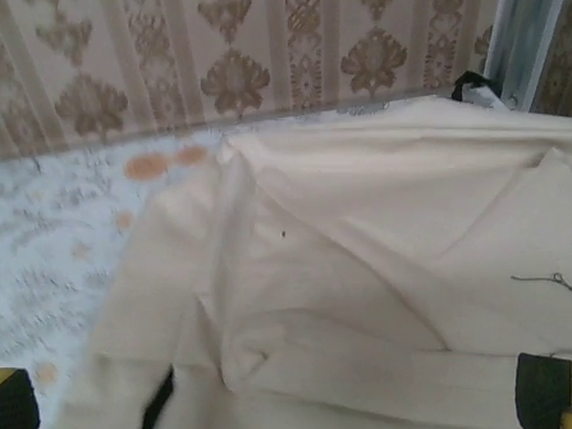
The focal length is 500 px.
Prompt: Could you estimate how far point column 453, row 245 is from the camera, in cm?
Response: 32.9 centimetres.

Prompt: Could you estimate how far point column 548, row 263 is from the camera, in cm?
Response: 30.8 centimetres.

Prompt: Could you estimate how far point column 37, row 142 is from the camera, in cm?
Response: 48.6 centimetres.

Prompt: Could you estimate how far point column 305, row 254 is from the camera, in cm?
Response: 34.4 centimetres.

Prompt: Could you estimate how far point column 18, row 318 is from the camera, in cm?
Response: 33.1 centimetres.

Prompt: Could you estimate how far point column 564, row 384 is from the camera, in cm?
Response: 8.4 centimetres.

